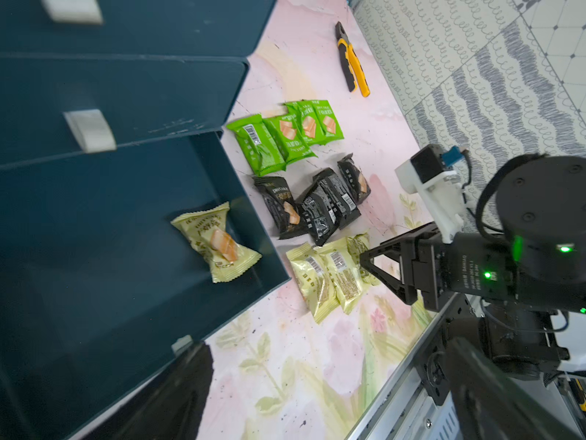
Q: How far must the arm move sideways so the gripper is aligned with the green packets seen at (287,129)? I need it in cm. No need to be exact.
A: 6 cm left, more or less.
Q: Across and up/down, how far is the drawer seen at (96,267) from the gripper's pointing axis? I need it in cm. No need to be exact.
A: You'd move 19 cm left and 4 cm down.
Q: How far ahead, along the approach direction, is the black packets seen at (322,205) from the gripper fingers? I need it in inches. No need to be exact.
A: 9 in along the approach axis.
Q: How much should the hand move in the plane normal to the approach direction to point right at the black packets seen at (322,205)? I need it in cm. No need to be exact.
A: You'd move 1 cm left and 5 cm down.
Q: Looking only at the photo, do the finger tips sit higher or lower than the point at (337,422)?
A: The finger tips are higher in the photo.
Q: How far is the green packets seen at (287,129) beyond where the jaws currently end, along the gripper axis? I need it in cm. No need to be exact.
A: 30 cm from the fingertips.
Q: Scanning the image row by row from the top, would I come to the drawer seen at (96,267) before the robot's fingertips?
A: Yes.
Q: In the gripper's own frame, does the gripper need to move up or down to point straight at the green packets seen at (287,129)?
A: The gripper should go up.
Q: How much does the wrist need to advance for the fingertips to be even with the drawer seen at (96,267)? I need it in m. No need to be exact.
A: About 0.10 m.
